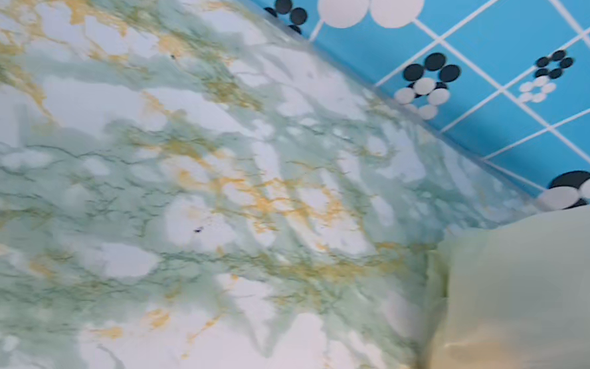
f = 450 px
Give the depth of pixel (378, 299) relative to the camera. A rough figure will do. -> About 417 millimeters.
How far off is pixel (296, 193) from whoever took this picture? A rough figure will do. -> About 409 millimeters.
Any idea how far pixel (366, 6) is from pixel (378, 299)? A rough figure will do. -> About 299 millimeters.
What's the camera depth reading for pixel (366, 6)? A rough figure will do. -> About 525 millimeters.
